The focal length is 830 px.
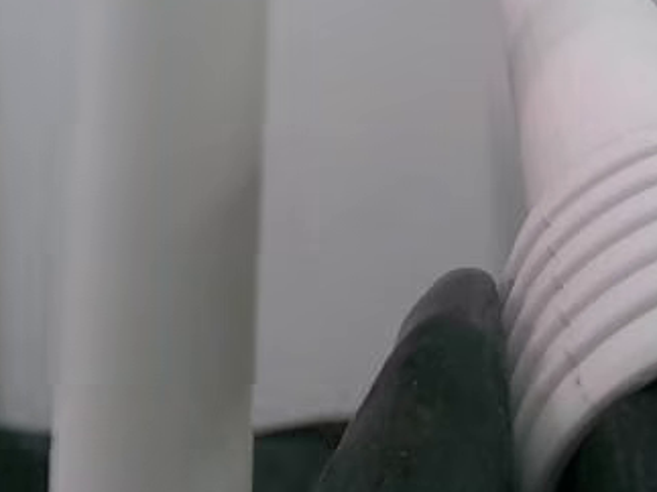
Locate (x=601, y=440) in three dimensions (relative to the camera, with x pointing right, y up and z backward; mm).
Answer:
(20, -14, -59)

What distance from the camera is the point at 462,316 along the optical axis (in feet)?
0.230

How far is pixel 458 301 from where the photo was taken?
0.240 ft

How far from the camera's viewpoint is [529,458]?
6.5 cm

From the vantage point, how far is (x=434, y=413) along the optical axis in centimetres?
6.1

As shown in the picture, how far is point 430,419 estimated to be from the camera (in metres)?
0.061

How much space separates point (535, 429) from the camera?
0.213 feet

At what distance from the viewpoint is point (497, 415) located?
0.197 ft

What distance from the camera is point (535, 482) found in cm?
6.5

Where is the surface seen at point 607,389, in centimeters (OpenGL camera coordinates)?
(2.1, -1.1, -6.0)

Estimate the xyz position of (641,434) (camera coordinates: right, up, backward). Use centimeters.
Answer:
(2.2, -1.3, -5.6)

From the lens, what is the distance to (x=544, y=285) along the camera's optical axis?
0.072 m
